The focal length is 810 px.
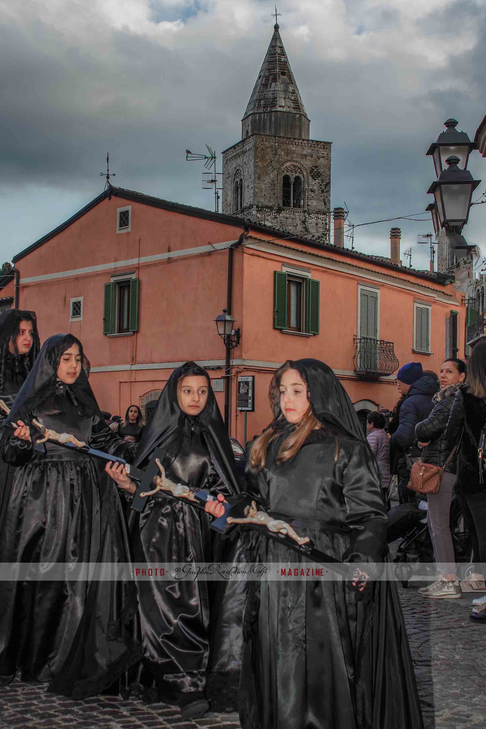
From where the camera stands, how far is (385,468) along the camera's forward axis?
1079cm

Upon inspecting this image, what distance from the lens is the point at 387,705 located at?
3.02 meters

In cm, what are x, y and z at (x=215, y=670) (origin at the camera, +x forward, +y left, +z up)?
(427, 14, -161)

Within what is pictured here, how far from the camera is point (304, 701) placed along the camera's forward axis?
10.2ft

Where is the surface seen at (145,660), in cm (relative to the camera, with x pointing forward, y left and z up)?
(437, 53, -160)

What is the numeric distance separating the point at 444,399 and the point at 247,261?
1577 cm

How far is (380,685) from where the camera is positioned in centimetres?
304

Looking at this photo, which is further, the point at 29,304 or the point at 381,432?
the point at 29,304

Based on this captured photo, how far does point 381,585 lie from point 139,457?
75.4 inches

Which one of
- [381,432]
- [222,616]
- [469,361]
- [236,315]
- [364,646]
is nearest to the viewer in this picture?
[364,646]

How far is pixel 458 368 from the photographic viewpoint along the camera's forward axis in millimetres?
7149

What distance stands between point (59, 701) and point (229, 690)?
918 mm

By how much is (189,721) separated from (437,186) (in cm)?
477

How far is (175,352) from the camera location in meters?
23.2

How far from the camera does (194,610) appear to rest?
4.38 m

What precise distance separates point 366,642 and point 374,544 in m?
0.39

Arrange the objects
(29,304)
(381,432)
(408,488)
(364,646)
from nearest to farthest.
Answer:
(364,646) < (408,488) < (381,432) < (29,304)

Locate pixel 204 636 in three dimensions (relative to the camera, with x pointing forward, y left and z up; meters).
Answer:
(4.37, 0.21, -1.47)

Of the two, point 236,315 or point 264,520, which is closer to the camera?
point 264,520

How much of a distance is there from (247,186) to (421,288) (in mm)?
25140

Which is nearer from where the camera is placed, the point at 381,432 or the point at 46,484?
the point at 46,484

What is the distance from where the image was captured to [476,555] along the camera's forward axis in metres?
6.98

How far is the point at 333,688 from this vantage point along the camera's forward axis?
3.12 m
